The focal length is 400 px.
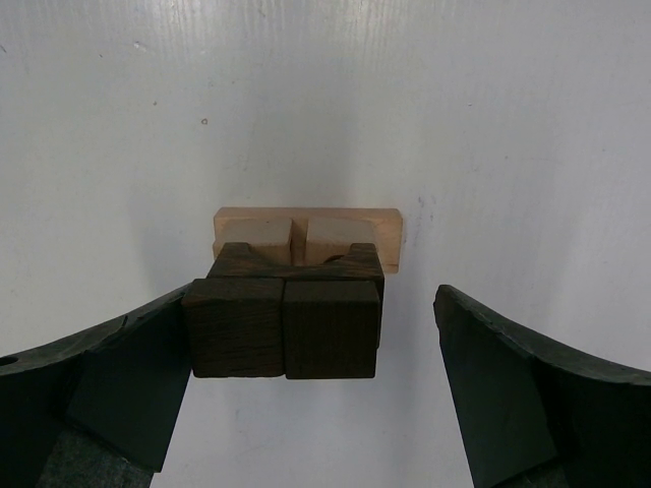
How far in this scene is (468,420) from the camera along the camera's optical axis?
0.366 feet

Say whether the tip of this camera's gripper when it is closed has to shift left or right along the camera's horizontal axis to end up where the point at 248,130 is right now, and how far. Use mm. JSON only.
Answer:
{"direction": "left", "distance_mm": 34}

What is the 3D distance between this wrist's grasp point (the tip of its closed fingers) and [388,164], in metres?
0.077

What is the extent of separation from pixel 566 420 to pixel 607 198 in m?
0.176

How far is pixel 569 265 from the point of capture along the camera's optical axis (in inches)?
8.48

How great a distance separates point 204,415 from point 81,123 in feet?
0.605

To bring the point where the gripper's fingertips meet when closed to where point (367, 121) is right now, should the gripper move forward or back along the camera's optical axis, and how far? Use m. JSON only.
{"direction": "forward", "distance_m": 0.034}

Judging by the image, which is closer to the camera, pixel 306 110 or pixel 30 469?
pixel 30 469

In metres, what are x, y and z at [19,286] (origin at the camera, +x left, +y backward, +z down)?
(0.172, -0.216, 0.024)

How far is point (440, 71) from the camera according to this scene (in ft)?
0.575

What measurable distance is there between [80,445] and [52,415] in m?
0.012

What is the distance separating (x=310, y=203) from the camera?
19.9 centimetres

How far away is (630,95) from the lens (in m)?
0.180

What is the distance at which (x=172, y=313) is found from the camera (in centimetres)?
11.9

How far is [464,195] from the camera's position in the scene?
0.651ft

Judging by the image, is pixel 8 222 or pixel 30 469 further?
pixel 8 222

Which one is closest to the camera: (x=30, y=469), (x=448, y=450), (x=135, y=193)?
(x=30, y=469)

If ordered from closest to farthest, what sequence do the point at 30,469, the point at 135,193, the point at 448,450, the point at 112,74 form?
the point at 30,469
the point at 112,74
the point at 135,193
the point at 448,450

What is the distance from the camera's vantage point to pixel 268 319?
0.395 ft

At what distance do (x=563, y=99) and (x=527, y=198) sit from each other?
0.158ft

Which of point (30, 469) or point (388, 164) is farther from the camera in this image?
point (388, 164)

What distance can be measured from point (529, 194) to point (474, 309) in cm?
11.2

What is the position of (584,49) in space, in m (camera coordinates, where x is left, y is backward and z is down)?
(-0.109, -0.172, -0.084)

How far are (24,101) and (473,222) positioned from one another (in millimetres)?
218

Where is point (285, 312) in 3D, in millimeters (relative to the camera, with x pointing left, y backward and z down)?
(14, -120, 21)

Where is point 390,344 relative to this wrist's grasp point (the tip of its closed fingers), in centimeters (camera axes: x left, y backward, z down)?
(-3.8, -8.5, 4.1)

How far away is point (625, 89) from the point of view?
179mm
